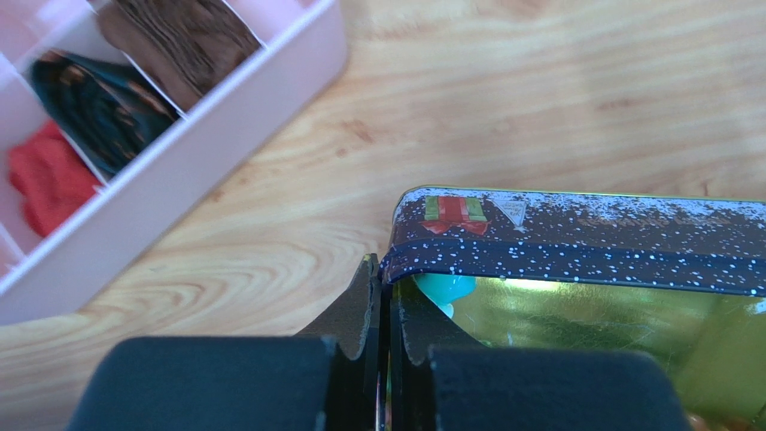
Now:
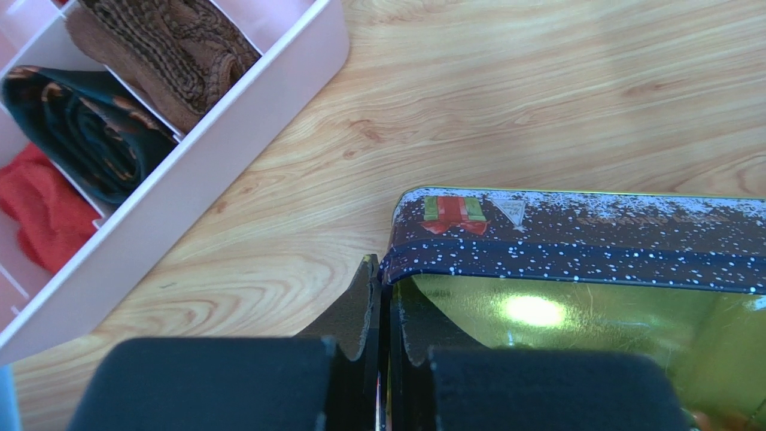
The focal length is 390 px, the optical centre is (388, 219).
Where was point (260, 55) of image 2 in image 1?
[263, 47]
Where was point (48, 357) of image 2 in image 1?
[32, 335]
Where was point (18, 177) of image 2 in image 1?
[32, 152]
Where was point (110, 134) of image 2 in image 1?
[121, 118]
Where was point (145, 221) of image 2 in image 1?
[144, 193]
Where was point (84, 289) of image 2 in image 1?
[78, 256]
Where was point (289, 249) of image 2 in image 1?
[278, 238]
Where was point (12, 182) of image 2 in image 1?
[25, 157]
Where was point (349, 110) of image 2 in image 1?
[344, 112]
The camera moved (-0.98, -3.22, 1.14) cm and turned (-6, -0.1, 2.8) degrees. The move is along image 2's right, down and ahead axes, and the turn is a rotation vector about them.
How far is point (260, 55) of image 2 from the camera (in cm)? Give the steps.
In image 1: (263, 47)
Lens distortion: small
Corrected for the turn = (263, 47) rotated by (6, 0.1, -2.8) degrees = (247, 3)
Parallax in y = 3 − 55 = -52 px
Pixels from centre = 3 − 219 = -216 px
Depth = (focal length × move down − pixels from centre × move ahead) / parallax = (390 × (-3.22) − (-216) × 1.14) / (-52) = (-1255.8 − (-246.24)) / (-52) = -1009.56 / (-52) = 19.4 cm
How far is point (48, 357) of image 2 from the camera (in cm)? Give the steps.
In image 1: (32, 335)
Lens distortion: small
Corrected for the turn = (32, 335) rotated by (6, 0.1, -2.8) degrees = (48, 308)
Parallax in y = 308 − 357 = -49 px
Pixels from centre = 308 − 219 = 89 px
Depth = (focal length × move down − pixels from centre × move ahead) / parallax = (390 × (-3.22) − 89 × 1.14) / (-49) = (-1255.8 − 101.46) / (-49) = -1357.26 / (-49) = 27.7 cm
